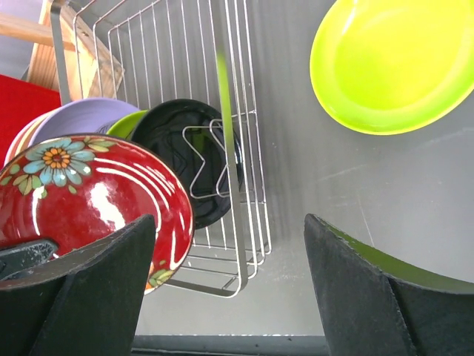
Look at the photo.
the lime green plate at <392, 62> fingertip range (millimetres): 237
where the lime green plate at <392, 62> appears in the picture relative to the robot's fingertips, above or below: above
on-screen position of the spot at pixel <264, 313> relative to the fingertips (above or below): below
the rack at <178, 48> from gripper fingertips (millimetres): 373
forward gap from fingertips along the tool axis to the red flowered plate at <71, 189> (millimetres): 67
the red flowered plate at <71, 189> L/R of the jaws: left
